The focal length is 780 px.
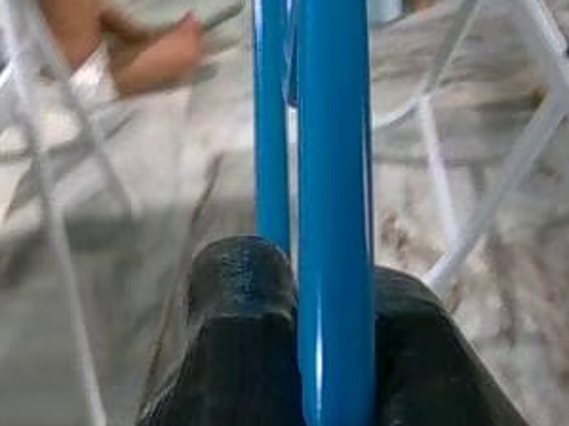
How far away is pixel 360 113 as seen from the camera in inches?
2.68

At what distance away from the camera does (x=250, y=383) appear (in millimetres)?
63

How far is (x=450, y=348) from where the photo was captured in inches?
2.69

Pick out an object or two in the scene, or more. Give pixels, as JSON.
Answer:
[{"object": "blue hanger", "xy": [320, 63]}]

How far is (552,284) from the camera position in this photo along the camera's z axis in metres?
1.035

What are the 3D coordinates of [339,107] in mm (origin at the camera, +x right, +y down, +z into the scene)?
(5, -9, 67)

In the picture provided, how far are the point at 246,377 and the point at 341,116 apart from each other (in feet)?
0.078

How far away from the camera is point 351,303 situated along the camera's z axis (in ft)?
0.211

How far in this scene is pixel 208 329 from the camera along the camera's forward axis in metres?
0.070

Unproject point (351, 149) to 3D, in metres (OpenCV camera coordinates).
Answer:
(0.006, -0.005, 0.067)

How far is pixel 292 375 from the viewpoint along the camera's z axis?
0.215 feet

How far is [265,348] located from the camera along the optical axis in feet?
0.219
